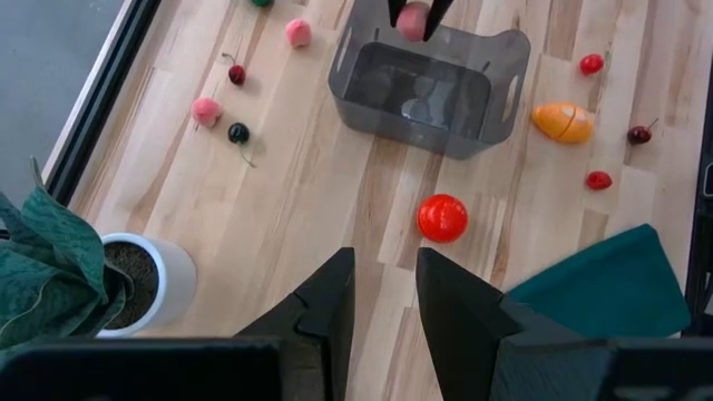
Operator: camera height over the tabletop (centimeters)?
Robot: 42.1
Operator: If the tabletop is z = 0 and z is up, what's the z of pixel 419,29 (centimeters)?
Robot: 13.3
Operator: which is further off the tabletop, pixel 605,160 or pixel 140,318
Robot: pixel 140,318
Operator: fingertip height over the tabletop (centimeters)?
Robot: 31.0
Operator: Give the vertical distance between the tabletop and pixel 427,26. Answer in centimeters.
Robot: 13.6
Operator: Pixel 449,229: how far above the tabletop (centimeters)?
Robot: 3.9
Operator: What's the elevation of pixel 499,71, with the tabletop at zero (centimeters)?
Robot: 2.9
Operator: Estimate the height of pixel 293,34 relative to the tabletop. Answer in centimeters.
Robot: 1.8
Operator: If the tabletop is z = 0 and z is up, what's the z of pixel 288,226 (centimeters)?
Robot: 0.0
